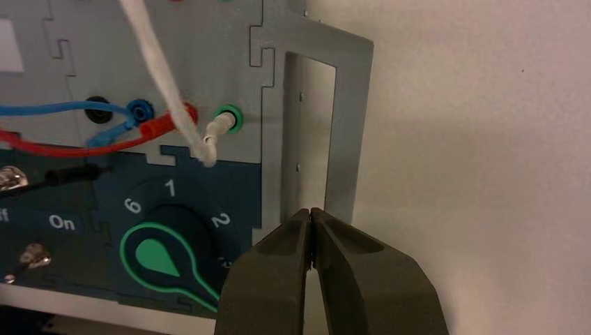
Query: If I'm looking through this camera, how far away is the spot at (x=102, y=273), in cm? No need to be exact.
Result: 19 cm
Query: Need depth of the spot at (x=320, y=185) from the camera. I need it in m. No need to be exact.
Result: 0.24 m
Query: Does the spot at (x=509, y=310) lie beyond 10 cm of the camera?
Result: yes
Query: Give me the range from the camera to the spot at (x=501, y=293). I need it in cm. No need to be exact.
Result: 25 cm
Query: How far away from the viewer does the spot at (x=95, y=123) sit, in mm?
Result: 151 mm
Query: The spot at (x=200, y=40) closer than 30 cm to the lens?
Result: yes
